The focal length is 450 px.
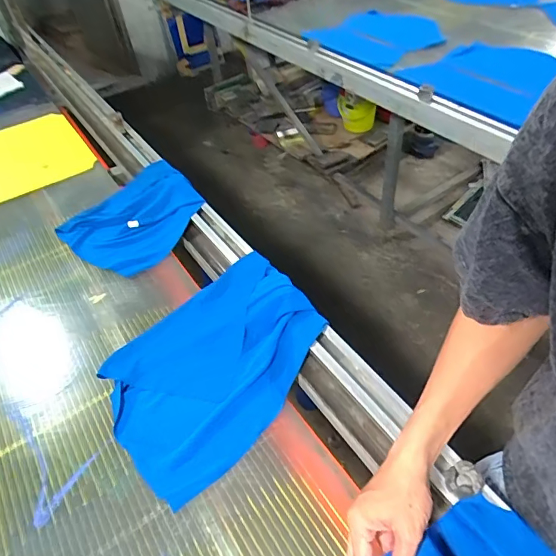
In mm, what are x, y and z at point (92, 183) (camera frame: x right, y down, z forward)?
(-451, -229, 1091)

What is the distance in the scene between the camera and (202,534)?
1.827 ft

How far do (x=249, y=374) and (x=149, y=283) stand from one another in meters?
0.296

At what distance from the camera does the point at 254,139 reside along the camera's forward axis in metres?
2.478

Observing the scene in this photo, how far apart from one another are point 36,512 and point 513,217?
2.138ft

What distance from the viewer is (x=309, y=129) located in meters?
2.293

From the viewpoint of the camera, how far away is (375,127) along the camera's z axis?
223.5 cm

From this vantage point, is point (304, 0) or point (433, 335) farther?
point (304, 0)

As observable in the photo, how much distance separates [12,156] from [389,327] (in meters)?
1.410

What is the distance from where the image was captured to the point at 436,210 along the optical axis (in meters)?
2.028

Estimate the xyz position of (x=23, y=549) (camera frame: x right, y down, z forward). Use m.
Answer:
(-0.317, 0.338, 0.558)

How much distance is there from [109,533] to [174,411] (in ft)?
0.562

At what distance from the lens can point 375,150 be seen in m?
2.187

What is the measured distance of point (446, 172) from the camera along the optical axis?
7.643ft

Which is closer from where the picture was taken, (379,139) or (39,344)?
(39,344)

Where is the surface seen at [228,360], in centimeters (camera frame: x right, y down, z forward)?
(-7.8, 13.1, 70.8)

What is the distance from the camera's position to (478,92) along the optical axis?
142.7 cm

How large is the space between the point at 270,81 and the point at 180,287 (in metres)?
1.862

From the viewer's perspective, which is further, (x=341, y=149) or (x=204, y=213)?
(x=341, y=149)

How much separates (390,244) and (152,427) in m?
1.489

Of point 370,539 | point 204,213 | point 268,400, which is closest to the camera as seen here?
point 370,539

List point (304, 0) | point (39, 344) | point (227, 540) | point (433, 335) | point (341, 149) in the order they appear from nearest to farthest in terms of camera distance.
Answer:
point (227, 540), point (39, 344), point (433, 335), point (304, 0), point (341, 149)

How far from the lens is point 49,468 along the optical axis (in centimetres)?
62.6
